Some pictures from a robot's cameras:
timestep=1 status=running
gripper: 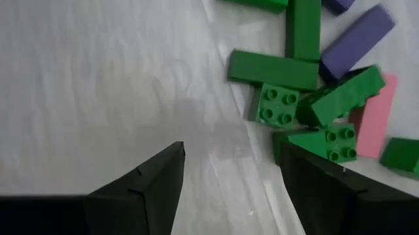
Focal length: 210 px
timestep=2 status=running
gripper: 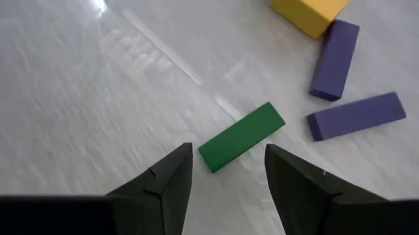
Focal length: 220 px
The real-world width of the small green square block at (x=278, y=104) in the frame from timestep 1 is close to 33 mm.
